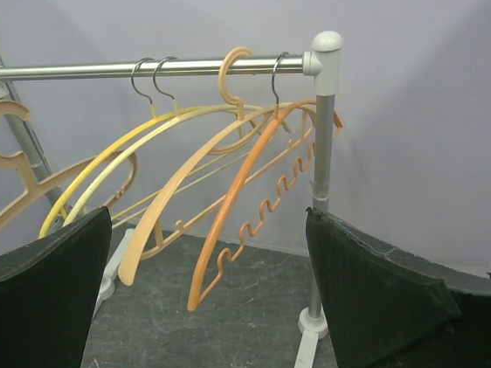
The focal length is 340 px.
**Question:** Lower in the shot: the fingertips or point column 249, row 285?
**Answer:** point column 249, row 285

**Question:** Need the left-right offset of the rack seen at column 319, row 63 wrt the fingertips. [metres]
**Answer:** right by 0.11

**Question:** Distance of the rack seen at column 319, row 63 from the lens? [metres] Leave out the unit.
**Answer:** 0.35

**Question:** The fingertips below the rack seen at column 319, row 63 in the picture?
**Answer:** yes

